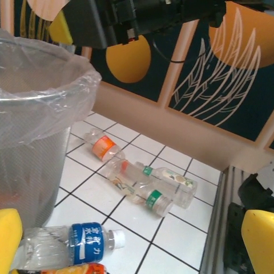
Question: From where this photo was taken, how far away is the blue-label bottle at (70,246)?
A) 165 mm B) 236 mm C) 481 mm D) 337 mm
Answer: D

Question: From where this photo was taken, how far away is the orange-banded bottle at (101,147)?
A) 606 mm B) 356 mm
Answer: A

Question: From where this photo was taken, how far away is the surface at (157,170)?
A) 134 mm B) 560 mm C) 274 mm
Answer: B

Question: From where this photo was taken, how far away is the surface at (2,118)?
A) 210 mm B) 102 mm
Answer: A

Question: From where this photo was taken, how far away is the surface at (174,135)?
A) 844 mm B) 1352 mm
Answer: A

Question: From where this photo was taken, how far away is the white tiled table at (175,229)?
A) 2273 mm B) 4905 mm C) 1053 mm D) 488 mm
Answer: D

